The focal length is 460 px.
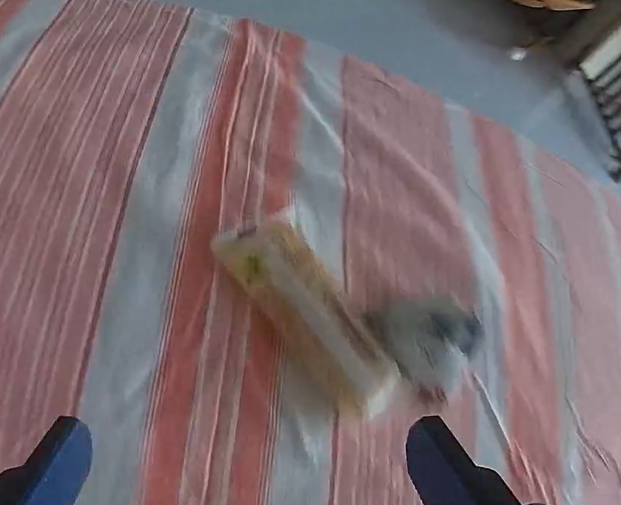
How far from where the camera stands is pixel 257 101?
25.2 cm

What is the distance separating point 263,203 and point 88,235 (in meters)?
0.086

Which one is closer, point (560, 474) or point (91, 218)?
point (91, 218)

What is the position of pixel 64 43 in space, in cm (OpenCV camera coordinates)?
(-13.8, -12.7, 22.0)

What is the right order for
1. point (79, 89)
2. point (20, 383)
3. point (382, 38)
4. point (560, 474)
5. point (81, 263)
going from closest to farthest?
point (20, 383)
point (81, 263)
point (79, 89)
point (560, 474)
point (382, 38)

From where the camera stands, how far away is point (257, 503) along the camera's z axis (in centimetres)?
16.4

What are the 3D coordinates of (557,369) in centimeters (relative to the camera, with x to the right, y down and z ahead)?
(16.8, 7.3, 26.7)

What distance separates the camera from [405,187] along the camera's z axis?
27.0 cm

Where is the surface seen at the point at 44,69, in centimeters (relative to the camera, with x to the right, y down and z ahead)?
(-14.1, -10.6, 20.7)

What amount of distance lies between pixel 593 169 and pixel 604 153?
0.237 metres

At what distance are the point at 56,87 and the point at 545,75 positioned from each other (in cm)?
204.8

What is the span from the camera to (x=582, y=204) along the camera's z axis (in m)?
0.368

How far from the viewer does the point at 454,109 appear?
333mm

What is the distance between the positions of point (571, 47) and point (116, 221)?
2375 mm

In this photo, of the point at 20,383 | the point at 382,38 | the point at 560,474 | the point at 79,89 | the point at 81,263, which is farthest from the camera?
the point at 382,38

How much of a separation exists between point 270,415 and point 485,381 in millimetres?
128

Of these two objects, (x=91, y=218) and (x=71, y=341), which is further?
(x=91, y=218)

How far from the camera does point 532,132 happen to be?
1.444 metres

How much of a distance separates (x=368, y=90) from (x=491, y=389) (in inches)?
8.01

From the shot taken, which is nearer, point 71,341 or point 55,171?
point 71,341

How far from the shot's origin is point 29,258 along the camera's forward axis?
167mm

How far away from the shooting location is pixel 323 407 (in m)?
0.192

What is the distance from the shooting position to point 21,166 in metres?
0.181
